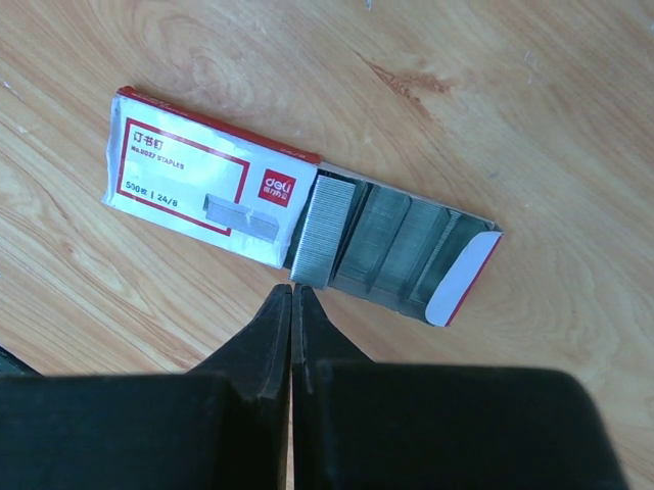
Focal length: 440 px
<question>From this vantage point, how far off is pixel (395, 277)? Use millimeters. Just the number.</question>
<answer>148</answer>
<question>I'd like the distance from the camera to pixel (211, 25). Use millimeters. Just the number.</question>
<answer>131</answer>
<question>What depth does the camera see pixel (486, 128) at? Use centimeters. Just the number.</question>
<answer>13.5</answer>
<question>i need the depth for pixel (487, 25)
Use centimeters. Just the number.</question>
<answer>12.4</answer>
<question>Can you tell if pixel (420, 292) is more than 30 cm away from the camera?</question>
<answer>No.</answer>
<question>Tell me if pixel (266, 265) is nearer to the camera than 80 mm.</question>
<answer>No.</answer>
